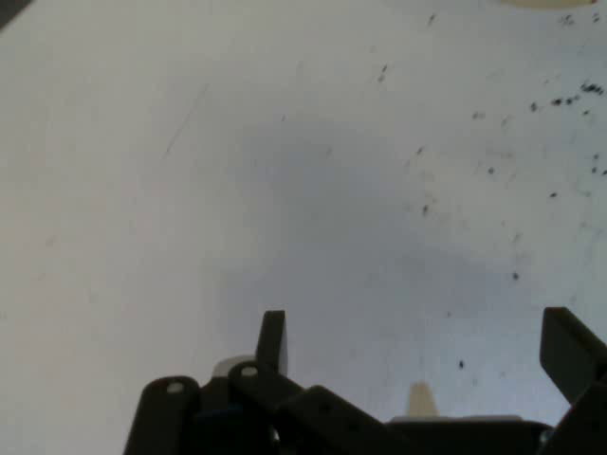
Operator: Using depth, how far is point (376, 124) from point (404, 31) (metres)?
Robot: About 0.072 metres.
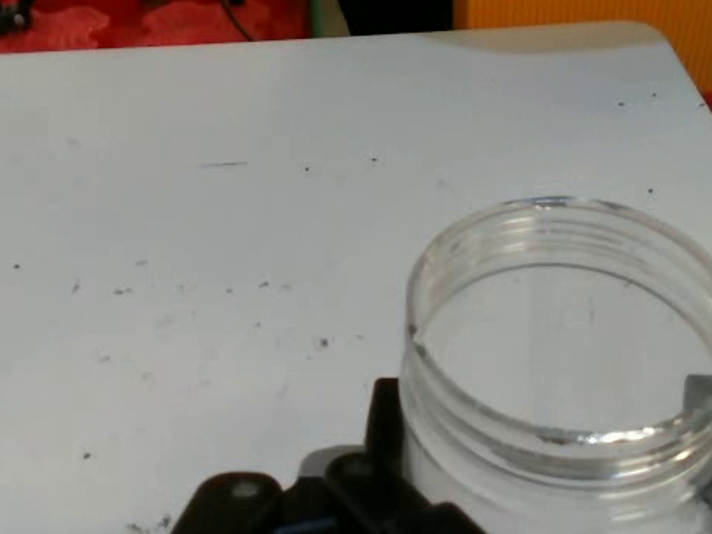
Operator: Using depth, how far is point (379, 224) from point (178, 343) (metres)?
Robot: About 0.132 metres.
